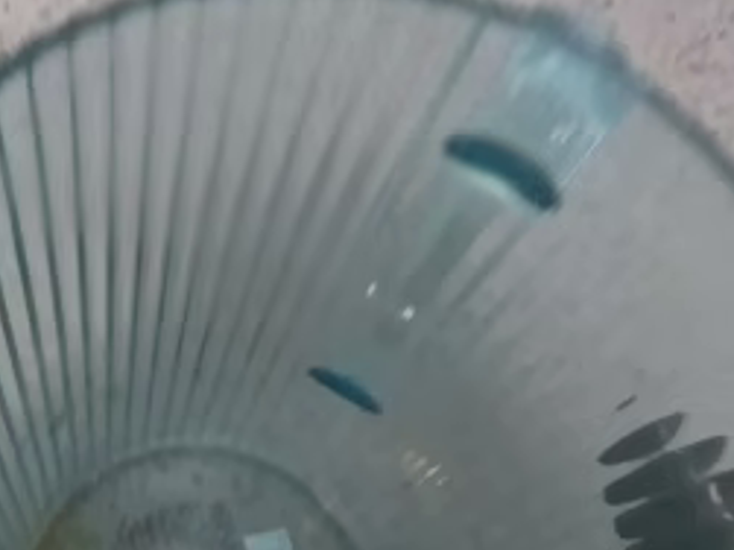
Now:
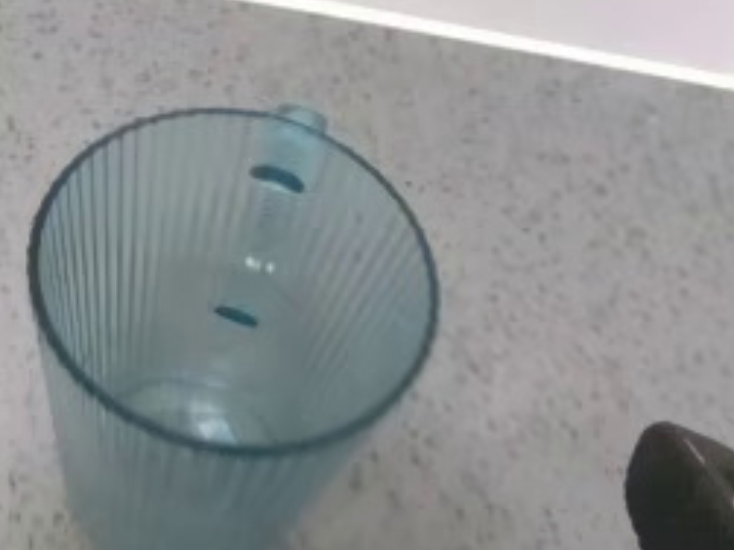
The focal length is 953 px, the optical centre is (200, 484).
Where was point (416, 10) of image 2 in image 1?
out of view
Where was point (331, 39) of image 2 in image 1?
out of view
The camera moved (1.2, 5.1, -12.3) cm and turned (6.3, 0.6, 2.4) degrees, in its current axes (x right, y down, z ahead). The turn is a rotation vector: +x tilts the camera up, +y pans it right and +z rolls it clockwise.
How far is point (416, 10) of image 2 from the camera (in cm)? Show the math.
Same point in image 1: out of view, so can't triangulate
Depth by eye: about 38.0 cm
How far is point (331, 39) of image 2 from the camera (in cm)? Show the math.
Same point in image 1: out of view, so can't triangulate
Depth by eye: about 37.6 cm
